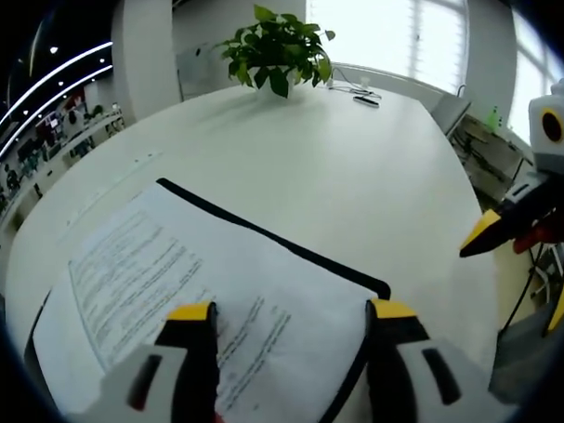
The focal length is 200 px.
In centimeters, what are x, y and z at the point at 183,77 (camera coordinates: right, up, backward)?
(-167.4, 223.2, -240.2)

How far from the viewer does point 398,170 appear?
25.8 cm

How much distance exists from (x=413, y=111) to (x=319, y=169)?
797mm

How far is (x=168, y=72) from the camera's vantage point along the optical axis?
1.793m

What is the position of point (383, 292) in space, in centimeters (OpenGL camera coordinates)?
(7.7, -6.2, -12.7)

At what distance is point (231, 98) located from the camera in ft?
2.309

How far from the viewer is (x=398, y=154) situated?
298 millimetres

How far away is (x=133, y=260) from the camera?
0.142 m

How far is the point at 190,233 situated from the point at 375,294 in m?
0.164

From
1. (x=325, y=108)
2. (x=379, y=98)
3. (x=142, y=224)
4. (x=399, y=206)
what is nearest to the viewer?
(x=142, y=224)

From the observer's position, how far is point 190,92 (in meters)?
2.582

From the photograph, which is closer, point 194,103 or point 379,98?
point 194,103

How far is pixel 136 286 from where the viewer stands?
123 mm

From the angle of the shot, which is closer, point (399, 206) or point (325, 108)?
point (399, 206)

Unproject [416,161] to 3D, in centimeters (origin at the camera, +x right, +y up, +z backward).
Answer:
(24.2, 9.2, -28.4)

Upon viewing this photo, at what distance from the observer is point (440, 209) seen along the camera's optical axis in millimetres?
193

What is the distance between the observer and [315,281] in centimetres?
12.8

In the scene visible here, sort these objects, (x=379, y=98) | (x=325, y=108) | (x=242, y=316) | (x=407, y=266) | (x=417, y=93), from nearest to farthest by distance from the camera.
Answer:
(x=242, y=316)
(x=407, y=266)
(x=325, y=108)
(x=379, y=98)
(x=417, y=93)

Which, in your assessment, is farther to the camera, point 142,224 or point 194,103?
point 194,103

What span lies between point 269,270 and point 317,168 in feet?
0.543

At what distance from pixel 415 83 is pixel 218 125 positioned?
80.89 inches

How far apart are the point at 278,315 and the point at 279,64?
0.624 meters

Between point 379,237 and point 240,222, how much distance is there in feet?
0.442
